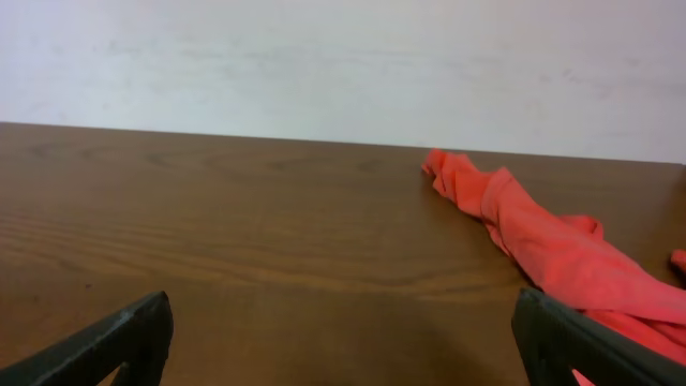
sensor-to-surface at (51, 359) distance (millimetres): 60
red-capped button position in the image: not in the image
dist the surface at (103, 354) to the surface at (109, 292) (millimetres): 296
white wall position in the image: (322, 64)
